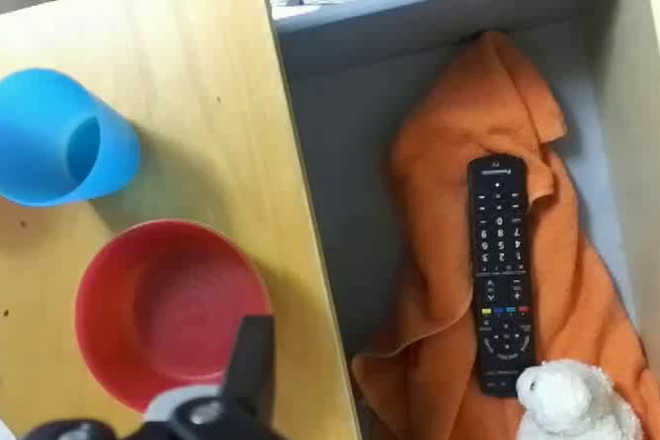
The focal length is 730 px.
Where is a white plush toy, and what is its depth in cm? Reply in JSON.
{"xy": [579, 435], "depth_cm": 58.9}
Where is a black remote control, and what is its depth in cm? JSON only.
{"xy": [501, 271], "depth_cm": 64.5}
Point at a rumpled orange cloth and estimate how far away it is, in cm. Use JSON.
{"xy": [433, 252], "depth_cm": 64.6}
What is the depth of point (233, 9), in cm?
47.2
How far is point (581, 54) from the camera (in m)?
0.66
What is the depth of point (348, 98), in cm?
69.6
